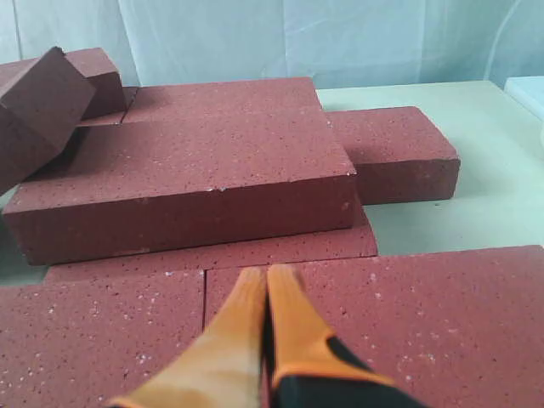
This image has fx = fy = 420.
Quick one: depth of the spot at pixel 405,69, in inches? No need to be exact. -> 27 inches
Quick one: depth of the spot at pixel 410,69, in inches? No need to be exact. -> 27 inches
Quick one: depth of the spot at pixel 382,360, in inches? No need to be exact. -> 9 inches
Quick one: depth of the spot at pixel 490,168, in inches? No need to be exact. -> 19 inches
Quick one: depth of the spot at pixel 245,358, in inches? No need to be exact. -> 3 inches
